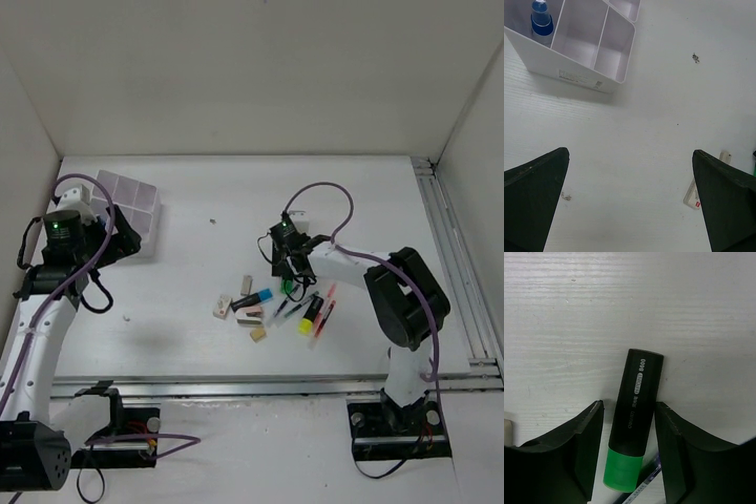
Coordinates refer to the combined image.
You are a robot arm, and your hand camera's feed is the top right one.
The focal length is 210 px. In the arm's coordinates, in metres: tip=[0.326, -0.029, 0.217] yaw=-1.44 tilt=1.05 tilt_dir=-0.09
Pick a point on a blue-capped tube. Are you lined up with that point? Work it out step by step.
Blue-capped tube: pixel (540, 21)
Going straight down, the gripper lands at: (589, 153)
Error right in the picture ≈ -0.073 m
Error up in the picture ≈ 0.140 m
Picture right, in the arm's axes = (cos(yaw), sin(yaw)) = (cos(-1.44), sin(-1.44)) = (0.130, -0.991)
Picture up, in the arm's axes = (-sin(yaw), cos(yaw)) = (0.991, 0.130)
Move = error right × picture right + error up × picture up = -0.073 × (0.130, -0.991) + 0.140 × (0.991, 0.130) = (0.129, 0.091) m
Target = tip + move = (0.326, -0.029) + (0.129, 0.091) = (0.455, 0.062) m
Length of the move = √(0.129² + 0.091²) = 0.158 m
Lined up (within 0.02 m)? 0.158 ≥ 0.02, so no
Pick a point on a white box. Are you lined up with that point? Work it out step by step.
White box: pixel (576, 73)
Going straight down, the gripper lands at: (589, 153)
Error right in the picture ≈ -0.031 m
Error up in the picture ≈ 0.109 m
Picture right, in the arm's axes = (cos(yaw), sin(yaw)) = (cos(-1.44), sin(-1.44)) = (0.130, -0.991)
Picture up, in the arm's axes = (-sin(yaw), cos(yaw)) = (0.991, 0.130)
Move = error right × picture right + error up × picture up = -0.031 × (0.130, -0.991) + 0.109 × (0.991, 0.130) = (0.104, 0.045) m
Target = tip + move = (0.326, -0.029) + (0.104, 0.045) = (0.430, 0.016) m
Length of the move = √(0.104² + 0.045²) = 0.113 m
Lined up (within 0.02 m)? 0.113 ≥ 0.02, so no
